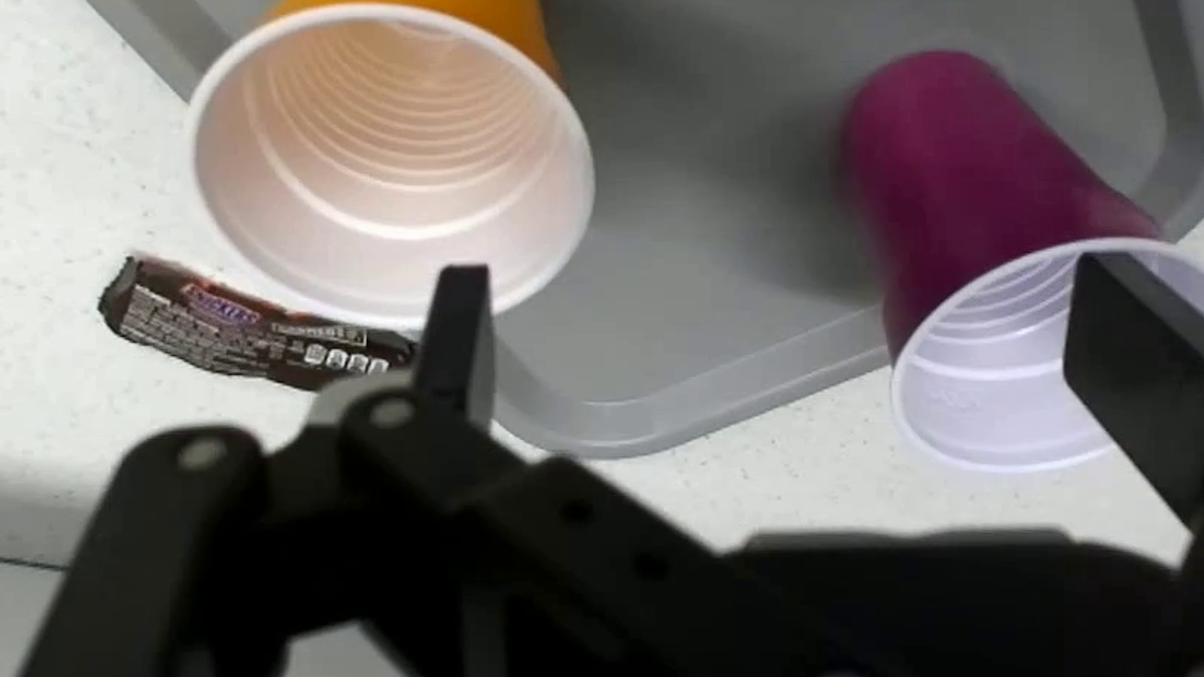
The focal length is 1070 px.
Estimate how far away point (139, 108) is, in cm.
37.4
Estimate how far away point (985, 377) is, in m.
0.340
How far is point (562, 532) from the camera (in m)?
0.088
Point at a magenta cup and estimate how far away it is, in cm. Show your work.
Pixel: (985, 205)
Edges: (893, 365), (1083, 162)
Size in pixels = √((1083 - 893)² + (365 - 162)²) = 278 px
True size ≈ 8.1 cm
Distance from the camera = focal length × true size / size in pixels = 1070 × 8.1 / 278 = 31.2 cm
